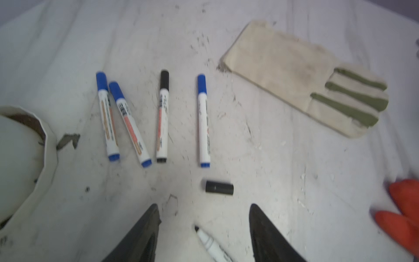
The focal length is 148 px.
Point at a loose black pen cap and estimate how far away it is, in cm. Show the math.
Pixel: (219, 188)
Endpoints: (205, 186), (233, 188)
Apparent size = √((233 − 205)² + (188 − 186)²) = 28 px
Actual size ≈ 3.4 cm
Depth = focal length × actual size ÷ apparent size = 148 × 3.4 ÷ 28 = 18.0 cm
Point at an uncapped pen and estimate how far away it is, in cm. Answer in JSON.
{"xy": [210, 244], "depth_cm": 17.1}
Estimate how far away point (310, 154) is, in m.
0.209
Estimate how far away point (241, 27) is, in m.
0.290
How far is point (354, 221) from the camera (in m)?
0.182
